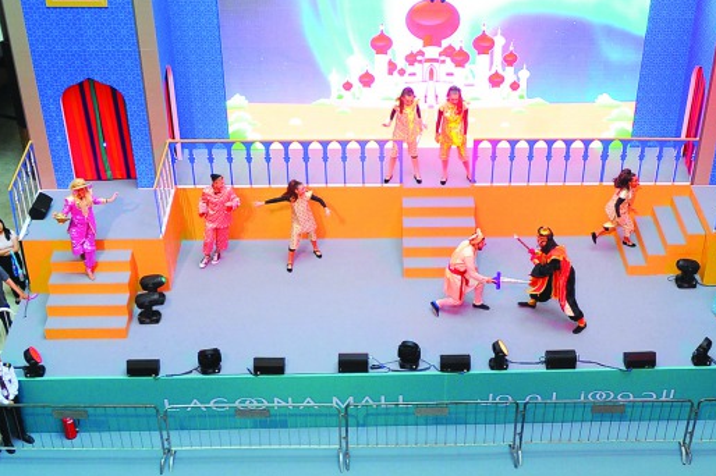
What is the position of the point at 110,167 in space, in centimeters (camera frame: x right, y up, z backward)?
(-357, 100, -1724)

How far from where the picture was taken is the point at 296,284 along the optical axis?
641 inches

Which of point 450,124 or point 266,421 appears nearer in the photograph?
point 266,421

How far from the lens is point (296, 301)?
15920mm

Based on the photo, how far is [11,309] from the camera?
1565cm

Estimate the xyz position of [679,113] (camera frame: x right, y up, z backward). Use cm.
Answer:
(498, 193, -1788)

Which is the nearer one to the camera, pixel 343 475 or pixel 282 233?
pixel 343 475

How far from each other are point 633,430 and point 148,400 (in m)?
5.87

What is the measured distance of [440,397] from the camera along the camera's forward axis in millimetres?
13981

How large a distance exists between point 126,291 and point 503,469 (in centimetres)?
556

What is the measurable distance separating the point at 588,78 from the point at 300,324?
20.0 feet

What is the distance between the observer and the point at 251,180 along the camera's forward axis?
1727 centimetres

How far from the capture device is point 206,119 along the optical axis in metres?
17.8

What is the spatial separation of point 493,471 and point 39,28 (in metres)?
8.61

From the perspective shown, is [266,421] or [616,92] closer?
[266,421]

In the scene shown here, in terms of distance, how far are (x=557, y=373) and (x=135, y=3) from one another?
24.7ft

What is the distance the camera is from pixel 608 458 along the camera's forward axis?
13.6m

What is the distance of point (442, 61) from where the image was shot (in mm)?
17693

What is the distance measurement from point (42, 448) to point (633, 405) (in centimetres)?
708

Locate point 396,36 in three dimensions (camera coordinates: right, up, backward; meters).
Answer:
(0.59, 2.99, -17.62)

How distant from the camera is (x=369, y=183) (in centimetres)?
1726
